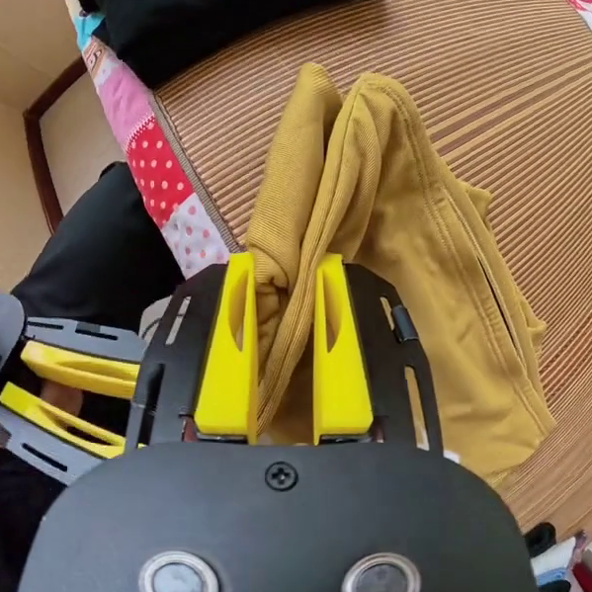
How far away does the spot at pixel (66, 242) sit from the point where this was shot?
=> 10.1 inches
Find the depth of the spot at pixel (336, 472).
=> 1.9 inches
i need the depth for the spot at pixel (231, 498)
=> 1.7 inches
